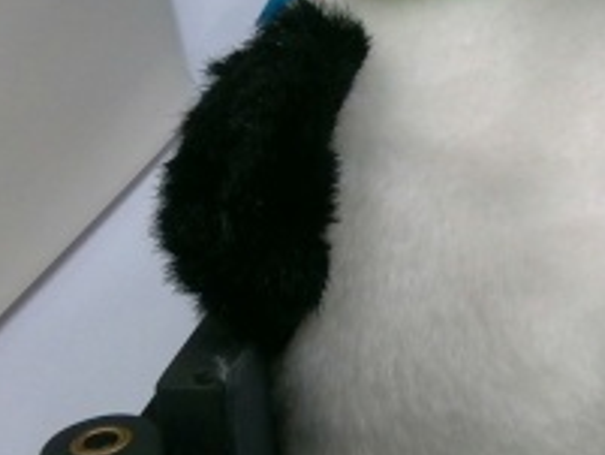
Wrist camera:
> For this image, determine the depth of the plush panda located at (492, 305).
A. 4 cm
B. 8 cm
B. 8 cm
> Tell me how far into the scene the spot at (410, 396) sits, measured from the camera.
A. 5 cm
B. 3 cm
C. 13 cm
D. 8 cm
D. 8 cm
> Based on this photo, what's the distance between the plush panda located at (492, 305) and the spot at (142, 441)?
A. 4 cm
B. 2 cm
A. 4 cm
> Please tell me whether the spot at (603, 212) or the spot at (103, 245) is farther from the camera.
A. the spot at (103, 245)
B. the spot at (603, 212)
A. the spot at (103, 245)
